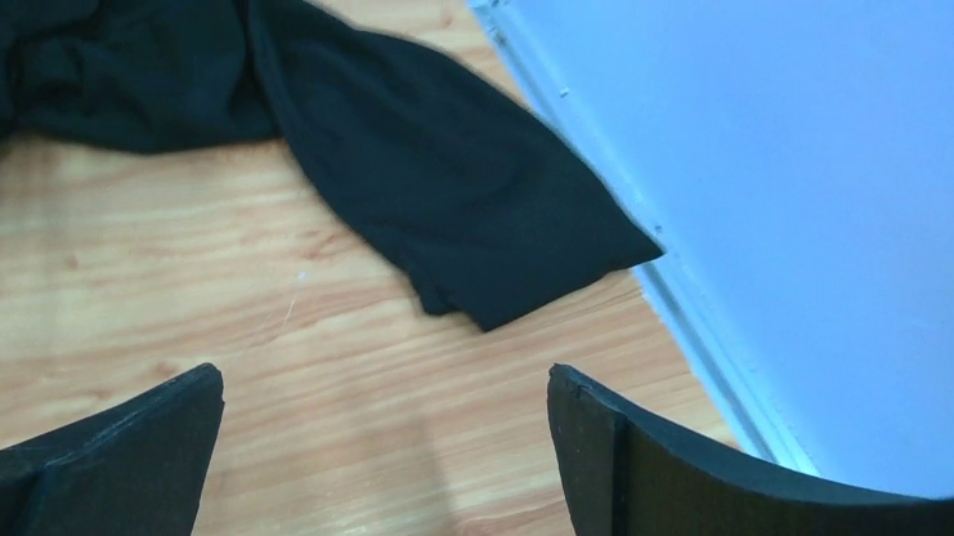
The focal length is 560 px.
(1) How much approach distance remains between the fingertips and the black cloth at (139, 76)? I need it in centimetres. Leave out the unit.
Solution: 23.2
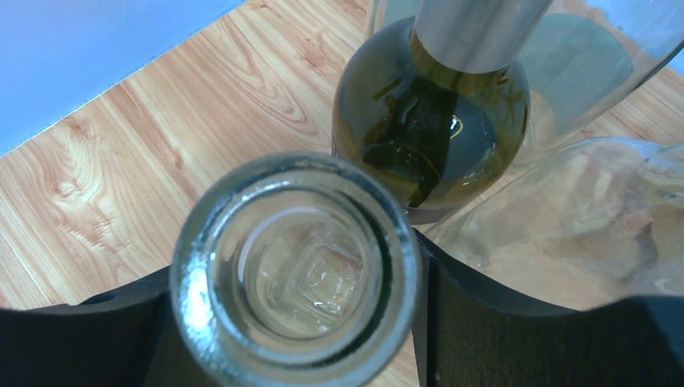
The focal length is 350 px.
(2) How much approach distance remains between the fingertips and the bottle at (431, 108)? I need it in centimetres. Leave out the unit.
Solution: 0.6
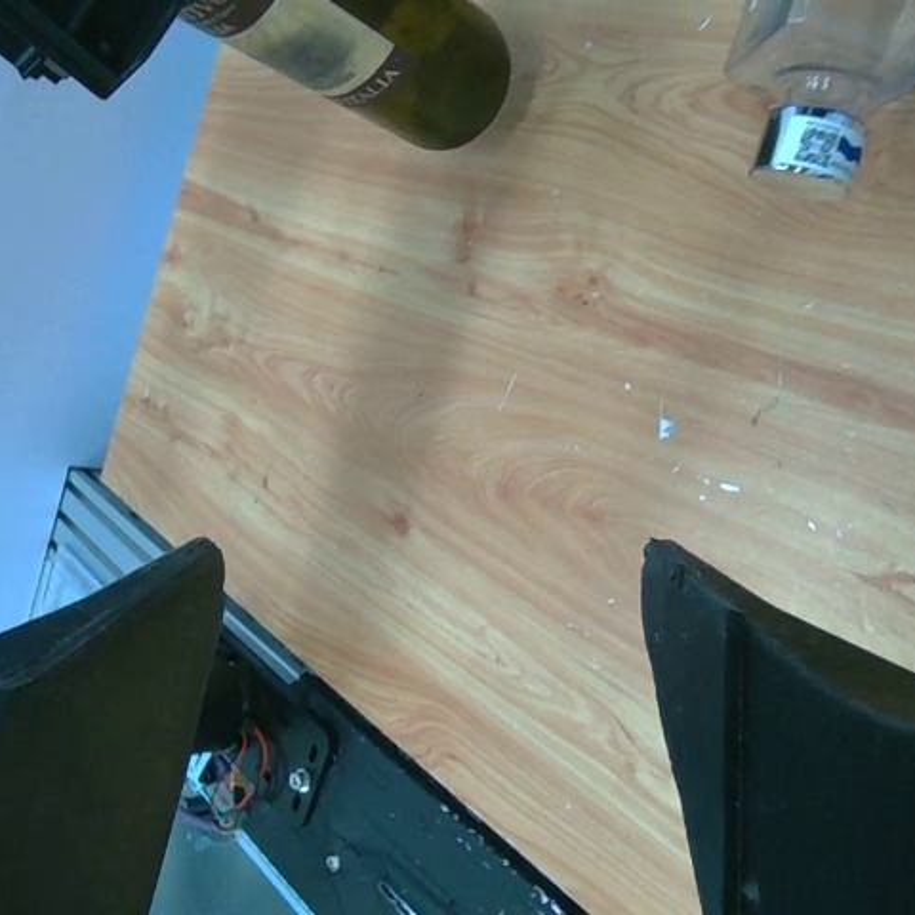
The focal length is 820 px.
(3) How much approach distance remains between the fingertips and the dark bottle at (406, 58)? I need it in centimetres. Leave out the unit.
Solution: 32.5
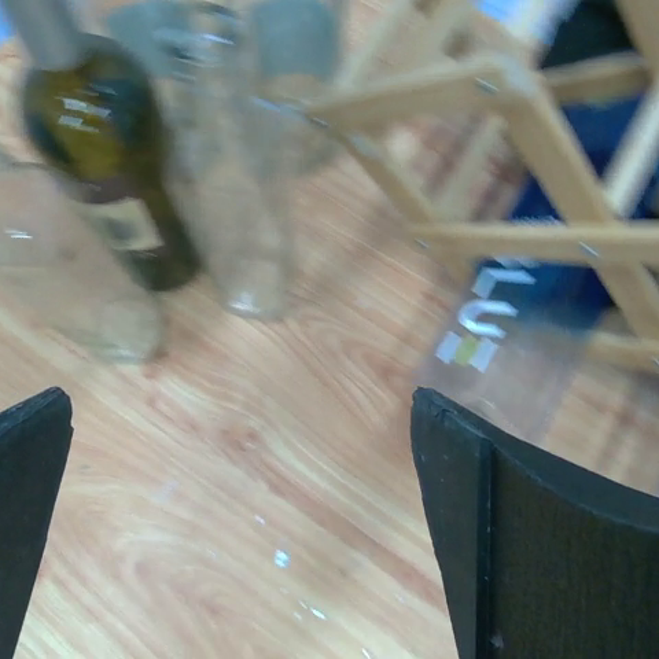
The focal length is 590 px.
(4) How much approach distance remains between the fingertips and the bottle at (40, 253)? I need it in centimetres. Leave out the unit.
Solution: 12.1
